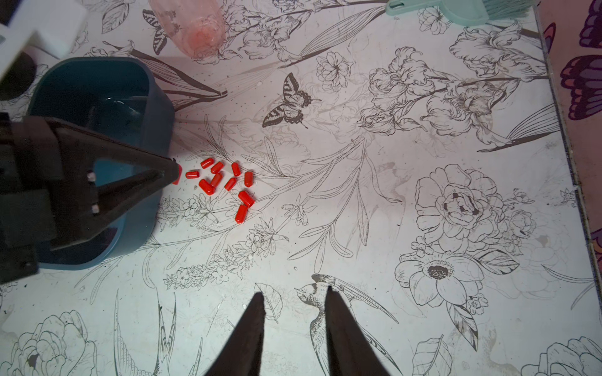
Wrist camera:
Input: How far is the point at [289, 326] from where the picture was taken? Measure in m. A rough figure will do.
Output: It's 0.26 meters away.
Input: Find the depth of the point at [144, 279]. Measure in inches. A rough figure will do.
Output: 11 inches.
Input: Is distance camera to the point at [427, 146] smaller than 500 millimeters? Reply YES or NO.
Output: YES.
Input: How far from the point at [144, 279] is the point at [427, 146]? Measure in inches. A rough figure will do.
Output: About 16 inches apart.
